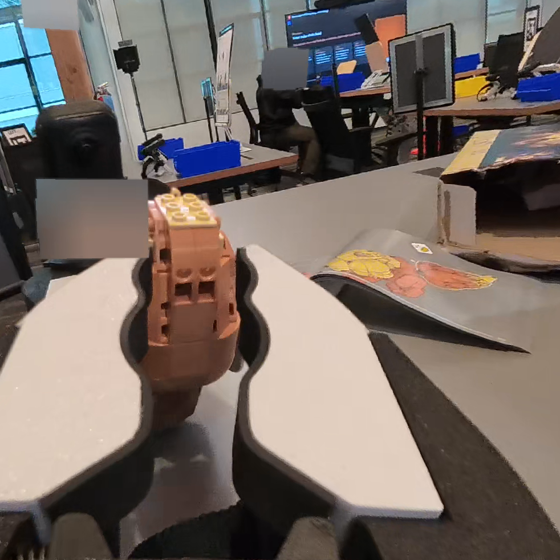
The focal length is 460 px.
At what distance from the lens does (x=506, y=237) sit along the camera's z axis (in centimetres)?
53.8

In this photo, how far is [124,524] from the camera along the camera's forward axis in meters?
0.226

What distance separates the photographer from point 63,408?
0.070 meters

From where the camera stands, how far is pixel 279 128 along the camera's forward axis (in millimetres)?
4039

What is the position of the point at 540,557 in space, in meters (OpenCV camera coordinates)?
(0.031, 0.035, 0.066)

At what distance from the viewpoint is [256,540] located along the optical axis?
0.209 m

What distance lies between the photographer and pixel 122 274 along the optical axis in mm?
106

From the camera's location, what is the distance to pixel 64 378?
0.248 ft

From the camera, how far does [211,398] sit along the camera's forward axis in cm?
31.9

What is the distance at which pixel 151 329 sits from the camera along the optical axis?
151 mm
